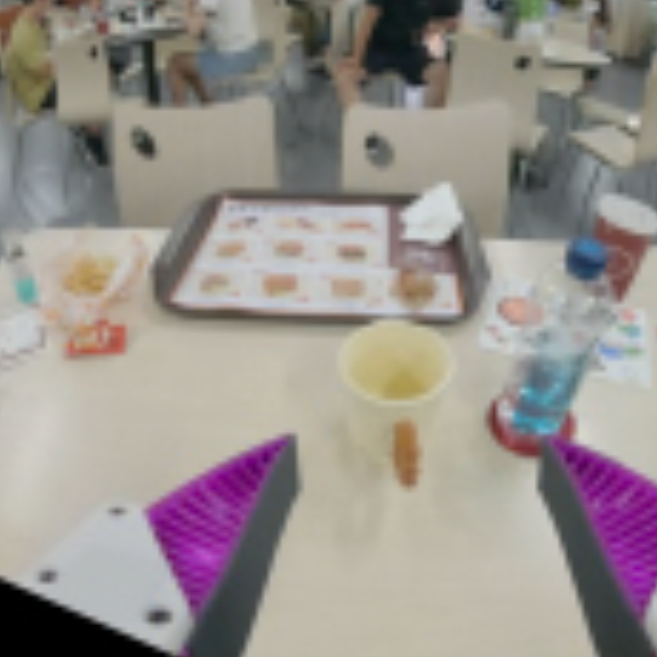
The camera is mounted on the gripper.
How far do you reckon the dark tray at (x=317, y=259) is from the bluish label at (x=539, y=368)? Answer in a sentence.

They're about 37.7 cm apart.

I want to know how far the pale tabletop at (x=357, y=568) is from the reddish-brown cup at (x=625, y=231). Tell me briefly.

47.9 cm or so.

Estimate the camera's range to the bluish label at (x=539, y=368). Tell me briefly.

Looks like 35.8 cm.

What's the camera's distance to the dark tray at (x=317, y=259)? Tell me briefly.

66.7 cm, roughly.

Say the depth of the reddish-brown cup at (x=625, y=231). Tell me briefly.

Roughly 51.5 cm from the viewpoint.

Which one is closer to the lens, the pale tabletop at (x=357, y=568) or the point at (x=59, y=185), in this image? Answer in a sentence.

The pale tabletop at (x=357, y=568) is closer.

